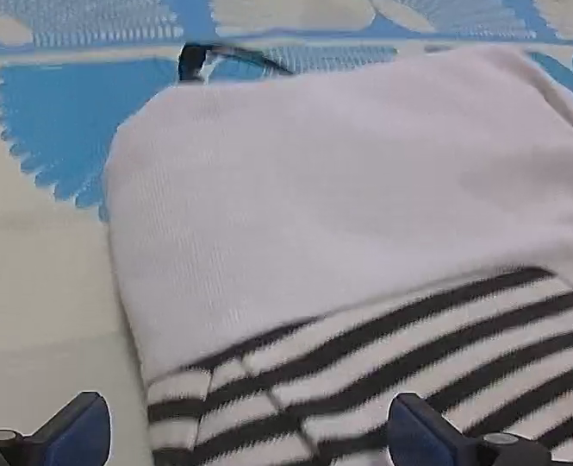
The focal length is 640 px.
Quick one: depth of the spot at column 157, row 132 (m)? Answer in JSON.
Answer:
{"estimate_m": 0.260}
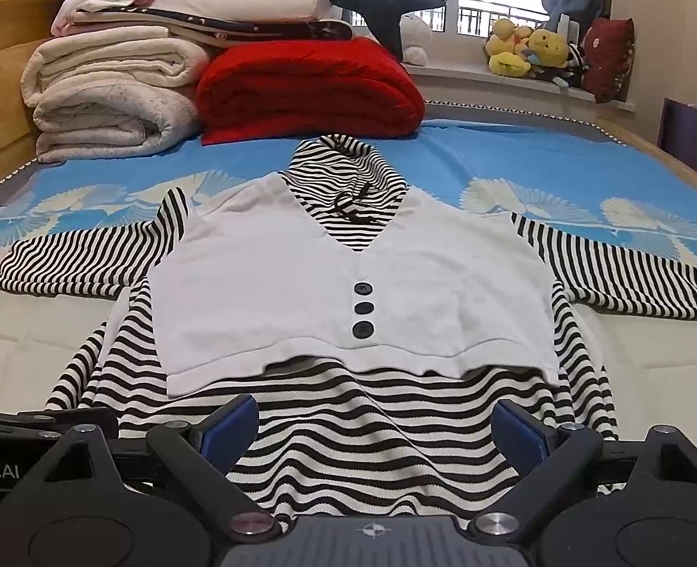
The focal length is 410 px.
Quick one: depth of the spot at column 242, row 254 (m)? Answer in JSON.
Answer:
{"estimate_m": 0.528}
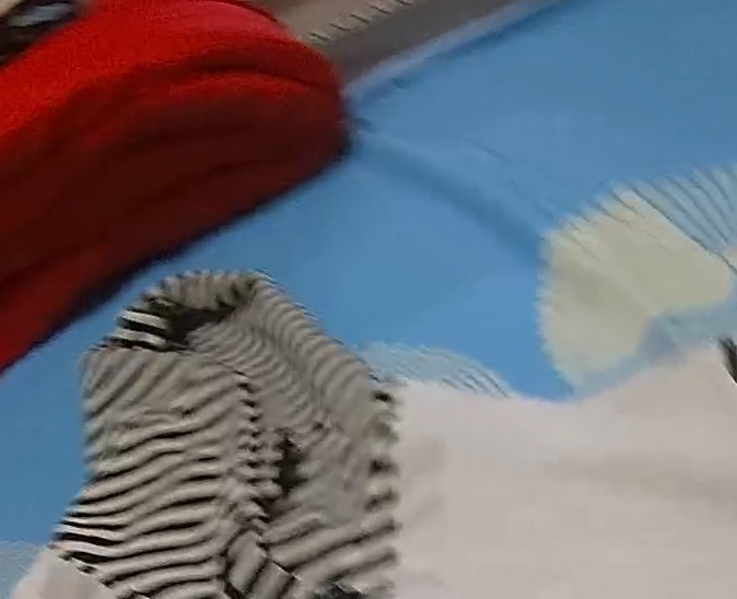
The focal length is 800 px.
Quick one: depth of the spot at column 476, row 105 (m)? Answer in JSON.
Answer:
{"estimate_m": 0.799}
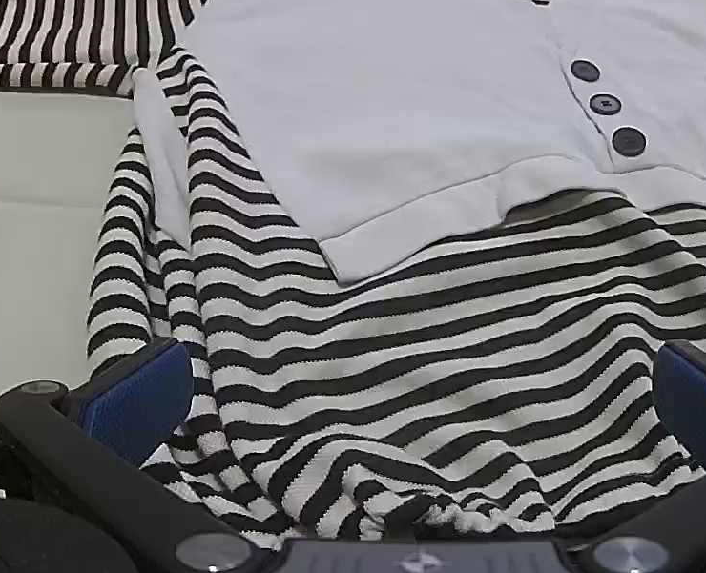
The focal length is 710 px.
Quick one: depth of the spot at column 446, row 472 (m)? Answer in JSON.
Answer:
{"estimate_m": 0.273}
